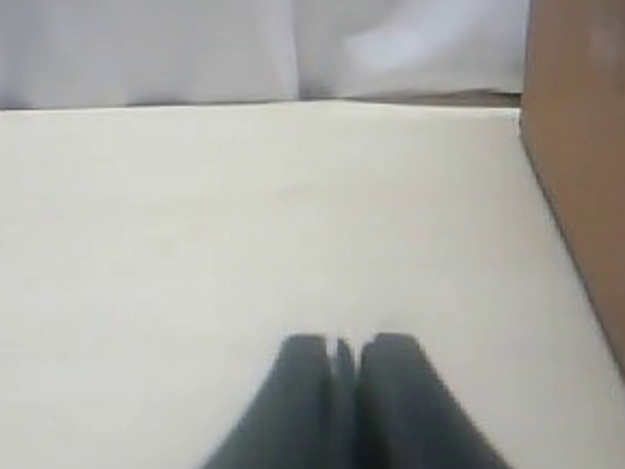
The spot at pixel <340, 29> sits 68cm from the camera.
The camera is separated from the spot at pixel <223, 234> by 56cm.
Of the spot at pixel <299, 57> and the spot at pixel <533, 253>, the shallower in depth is the spot at pixel <533, 253>.
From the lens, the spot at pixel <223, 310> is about 50cm away.
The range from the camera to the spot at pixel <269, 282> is 52cm.
